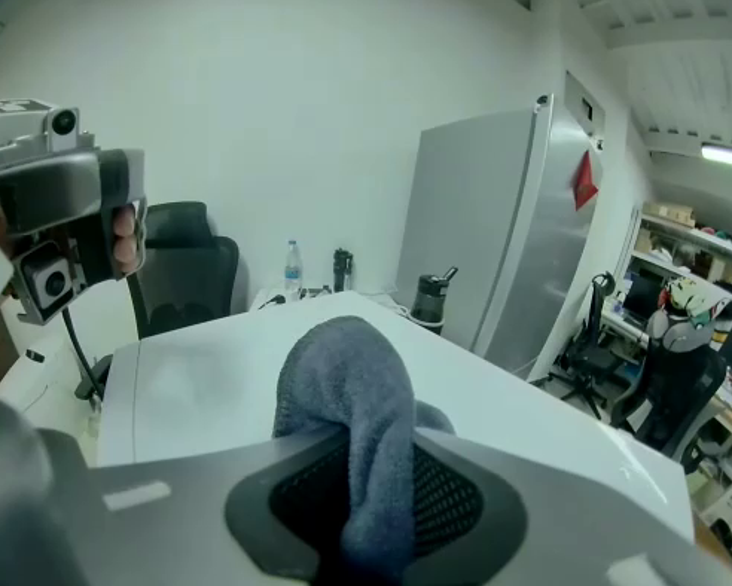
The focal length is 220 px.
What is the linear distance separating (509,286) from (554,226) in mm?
229

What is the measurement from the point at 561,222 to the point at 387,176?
708mm

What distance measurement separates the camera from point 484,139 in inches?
21.61

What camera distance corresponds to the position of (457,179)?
2.173 ft

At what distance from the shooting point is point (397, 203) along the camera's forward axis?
1.00 m

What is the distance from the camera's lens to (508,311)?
1.761ft

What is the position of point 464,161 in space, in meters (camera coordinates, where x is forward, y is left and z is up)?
(0.627, -0.304, 0.425)

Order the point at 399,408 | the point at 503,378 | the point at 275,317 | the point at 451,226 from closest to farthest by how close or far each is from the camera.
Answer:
the point at 399,408, the point at 503,378, the point at 275,317, the point at 451,226

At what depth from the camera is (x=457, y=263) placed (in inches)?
27.00

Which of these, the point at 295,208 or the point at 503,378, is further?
the point at 295,208

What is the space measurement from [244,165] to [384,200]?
606 millimetres

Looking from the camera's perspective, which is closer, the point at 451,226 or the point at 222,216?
the point at 451,226

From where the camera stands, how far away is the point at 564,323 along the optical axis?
4.351 feet

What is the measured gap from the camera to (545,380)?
1.57 meters

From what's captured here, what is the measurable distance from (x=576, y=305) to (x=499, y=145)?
5.050 feet

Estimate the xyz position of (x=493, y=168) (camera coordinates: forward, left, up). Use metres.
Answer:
(0.536, -0.346, 0.356)

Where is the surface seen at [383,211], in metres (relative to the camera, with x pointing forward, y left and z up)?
(0.999, -0.074, 0.370)

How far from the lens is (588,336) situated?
1.22 m

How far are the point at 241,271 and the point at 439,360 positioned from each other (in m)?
1.00

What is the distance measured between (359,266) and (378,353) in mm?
986

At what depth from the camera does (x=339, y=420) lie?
8.8 cm

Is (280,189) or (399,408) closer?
(399,408)

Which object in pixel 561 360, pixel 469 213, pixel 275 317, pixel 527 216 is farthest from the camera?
pixel 561 360
